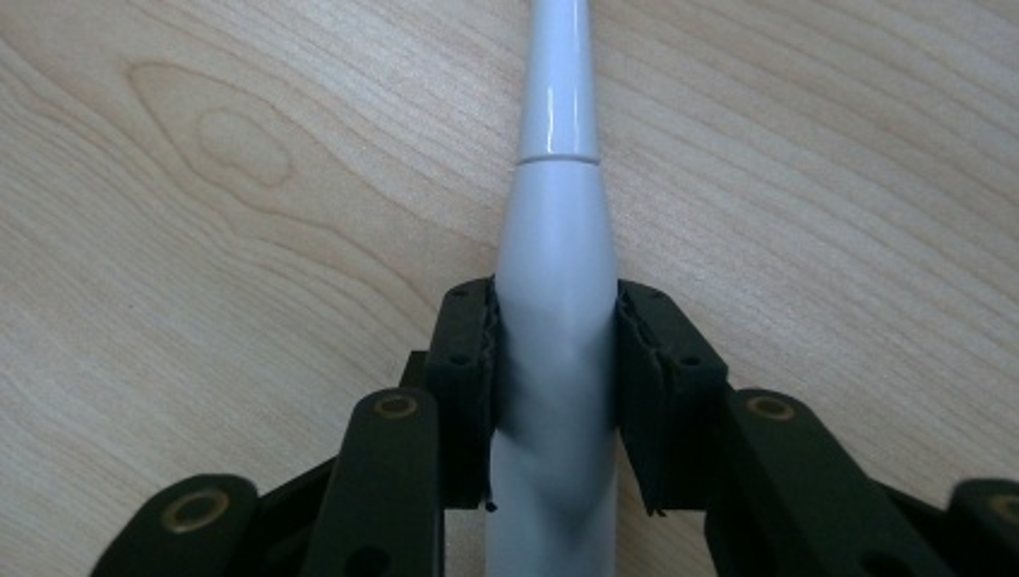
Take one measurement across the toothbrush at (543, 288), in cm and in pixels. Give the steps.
Actual span: about 2.0 cm
Opposite edges: (495, 288), (616, 289)
Apparent span = sqrt((616 - 495)^2 + (289 - 288)^2) = 121 px
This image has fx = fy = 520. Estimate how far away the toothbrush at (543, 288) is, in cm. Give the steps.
Distance from the camera = focal length * actual span / apparent span = 520 * 2.0 / 121 = 8.6 cm
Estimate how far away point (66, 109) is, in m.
0.12
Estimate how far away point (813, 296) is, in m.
0.11
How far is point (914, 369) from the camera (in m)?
0.11
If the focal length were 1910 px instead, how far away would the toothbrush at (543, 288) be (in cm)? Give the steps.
Distance from the camera = focal length * actual span / apparent span = 1910 * 2.0 / 121 = 31.6 cm
